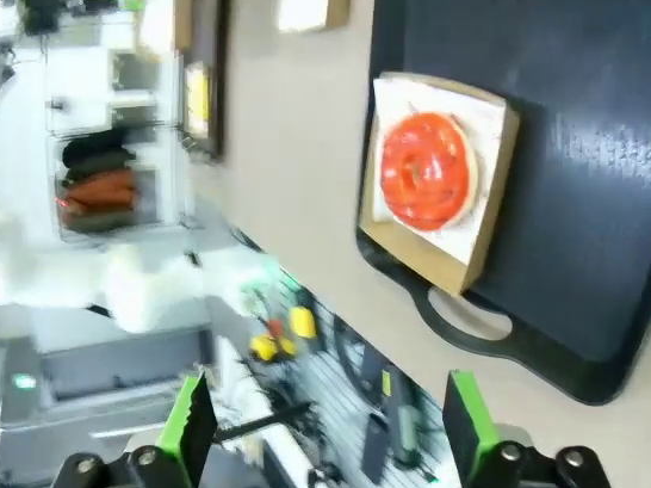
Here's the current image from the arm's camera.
Input: Which is the more distant of the red-iced donut at (x=425, y=171) and the spot at pixel (x=17, y=116)? Format: JSON
Output: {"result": "spot at pixel (x=17, y=116)"}
Input: In this picture, how far from the camera is the spot at pixel (x=403, y=156)? Measure in mm. Format: JSON
Output: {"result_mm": 336}
Input: Distance from camera to the spot at pixel (x=546, y=320) minus distance to the spot at pixel (x=611, y=279): what is it? Measure in mm. Format: JSON
Output: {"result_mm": 47}
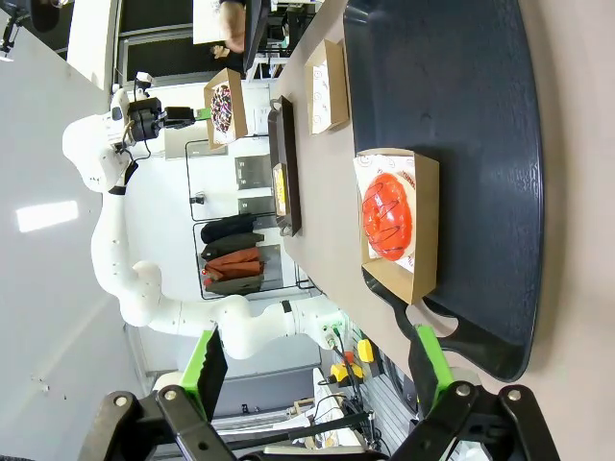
Input: Which is the more distant of the red donut at (x=389, y=216) and the spot at pixel (x=271, y=387)? Format: JSON
Output: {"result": "spot at pixel (x=271, y=387)"}
Input: In this picture, how far from the camera is the spot at pixel (x=340, y=181)? Measure in mm. Format: JSON
Output: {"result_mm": 599}
Input: Distance from camera to the spot at pixel (x=11, y=315) minus distance to the spot at pixel (x=446, y=52): what is it? Measure in mm. Format: JSON
Output: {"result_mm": 1329}
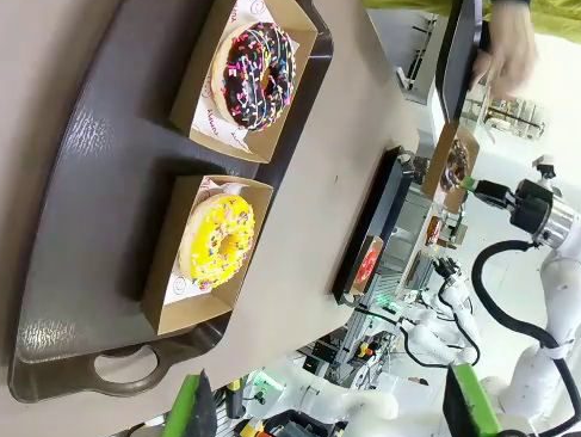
Input: Which is the more distant of the spot at pixel (x=190, y=7) and the yellow donut at (x=220, y=239)? Format: JSON
Output: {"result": "yellow donut at (x=220, y=239)"}
Input: In this picture, how far from the camera is the spot at pixel (x=354, y=229)? Measure in mm. Format: JSON
Output: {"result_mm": 925}
Input: Distance from camera to the spot at pixel (x=456, y=146) minus distance to the spot at pixel (x=162, y=283): what is it? Measure in mm. Format: JSON
Output: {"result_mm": 311}
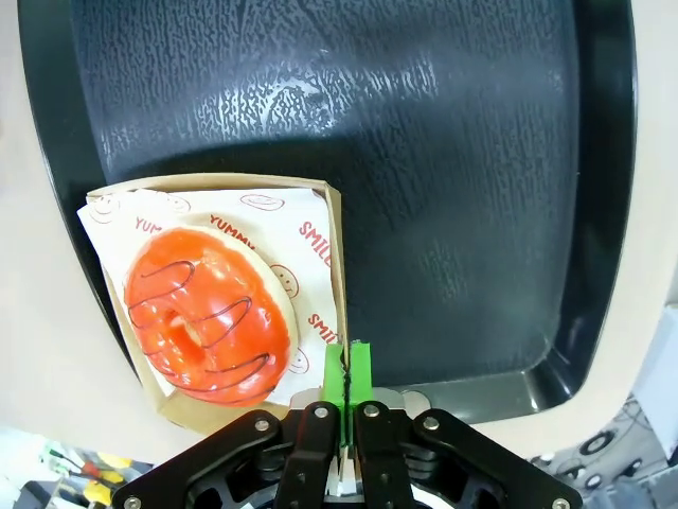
Input: Which is the more distant of the spot at pixel (x=90, y=441) and the spot at pixel (x=34, y=94)? Format: JSON
Output: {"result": "spot at pixel (x=90, y=441)"}
Input: In this picture, how far from the camera is the red donut at (x=207, y=316)? Measure in mm. Format: JSON
Output: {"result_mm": 150}
